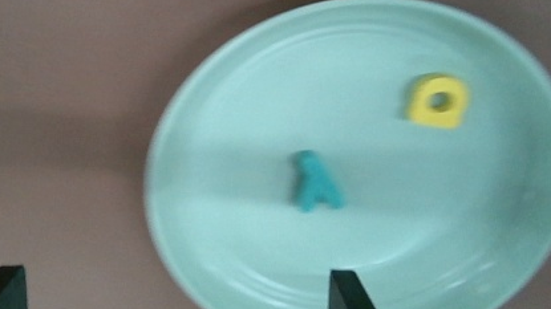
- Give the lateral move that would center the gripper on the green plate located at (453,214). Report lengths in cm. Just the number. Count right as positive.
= +13.6
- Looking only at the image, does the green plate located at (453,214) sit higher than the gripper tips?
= yes
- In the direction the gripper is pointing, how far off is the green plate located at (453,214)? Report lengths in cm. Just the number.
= 10.1
